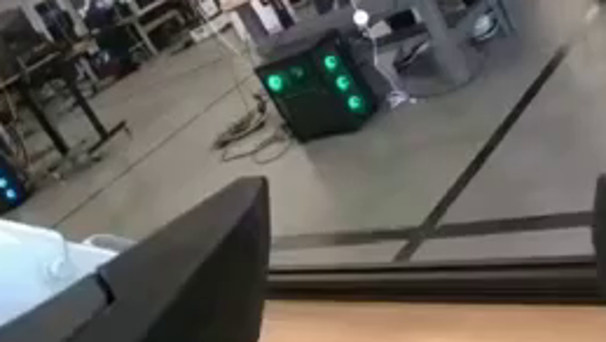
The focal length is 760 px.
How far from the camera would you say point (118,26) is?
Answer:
5.33 m.
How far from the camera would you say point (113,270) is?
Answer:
0.08 m.
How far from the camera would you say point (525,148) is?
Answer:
2.65 m.
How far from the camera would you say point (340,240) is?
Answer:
2.84 m.
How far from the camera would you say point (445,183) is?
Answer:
2.76 m.
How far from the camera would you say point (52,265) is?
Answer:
0.63 m.
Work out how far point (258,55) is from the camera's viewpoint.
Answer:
4.06 m.
